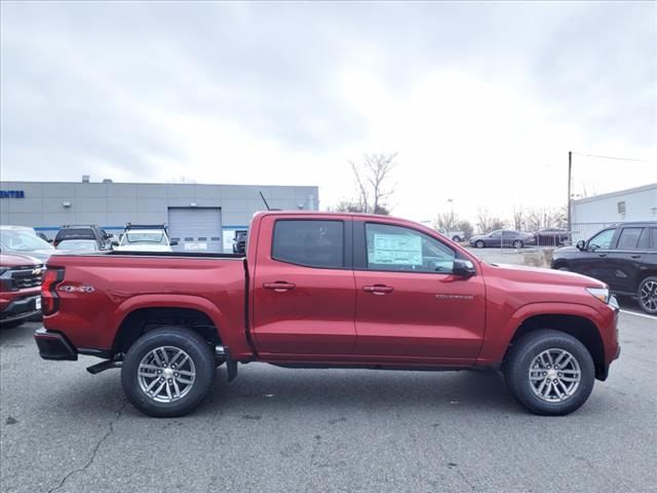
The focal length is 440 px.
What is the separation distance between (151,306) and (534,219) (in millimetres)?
76014

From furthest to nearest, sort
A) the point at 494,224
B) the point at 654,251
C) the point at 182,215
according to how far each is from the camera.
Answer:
the point at 494,224 > the point at 182,215 > the point at 654,251

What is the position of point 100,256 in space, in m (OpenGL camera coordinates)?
(-2.11, -0.09, -4.10)

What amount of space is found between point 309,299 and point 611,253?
8312mm

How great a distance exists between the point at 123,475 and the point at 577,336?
417 centimetres

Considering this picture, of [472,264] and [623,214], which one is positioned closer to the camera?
[472,264]

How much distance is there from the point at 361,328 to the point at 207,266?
60.2 inches

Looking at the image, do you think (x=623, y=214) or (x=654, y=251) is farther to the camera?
(x=623, y=214)

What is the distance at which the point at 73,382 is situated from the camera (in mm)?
5012

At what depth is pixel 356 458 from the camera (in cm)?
331

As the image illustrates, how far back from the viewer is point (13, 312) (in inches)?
254

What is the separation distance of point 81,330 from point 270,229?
194cm

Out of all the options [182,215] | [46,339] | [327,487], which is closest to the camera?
[327,487]

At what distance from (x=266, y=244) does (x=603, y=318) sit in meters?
3.23

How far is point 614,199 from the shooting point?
23078mm

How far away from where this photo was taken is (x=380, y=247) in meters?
4.27

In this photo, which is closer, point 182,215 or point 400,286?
point 400,286

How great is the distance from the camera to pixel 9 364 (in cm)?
565

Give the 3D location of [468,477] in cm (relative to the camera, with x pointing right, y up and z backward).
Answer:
(97, -159, -306)

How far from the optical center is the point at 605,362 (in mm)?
4230

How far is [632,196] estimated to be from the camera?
21.3 metres

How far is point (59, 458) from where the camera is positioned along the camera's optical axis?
3.28m

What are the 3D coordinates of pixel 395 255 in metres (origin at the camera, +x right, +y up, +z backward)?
(0.64, -0.08, -4.25)
